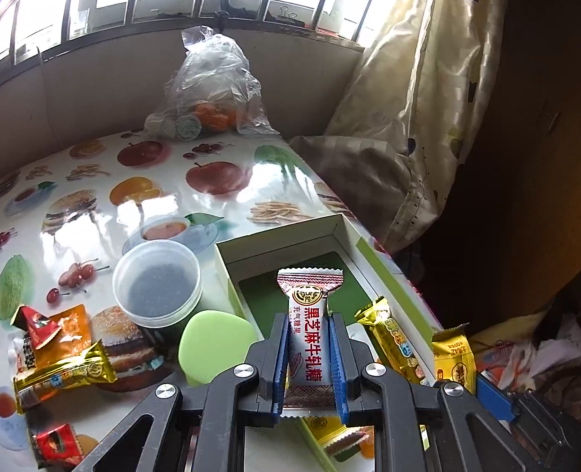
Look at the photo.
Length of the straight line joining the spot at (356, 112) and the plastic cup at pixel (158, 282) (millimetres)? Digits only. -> 646
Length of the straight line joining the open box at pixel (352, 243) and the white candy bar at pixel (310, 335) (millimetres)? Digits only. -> 191
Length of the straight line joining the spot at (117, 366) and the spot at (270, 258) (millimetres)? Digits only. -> 185
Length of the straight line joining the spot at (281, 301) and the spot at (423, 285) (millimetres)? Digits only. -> 811
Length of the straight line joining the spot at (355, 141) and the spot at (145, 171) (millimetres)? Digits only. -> 470
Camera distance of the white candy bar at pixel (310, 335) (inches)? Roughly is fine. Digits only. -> 4
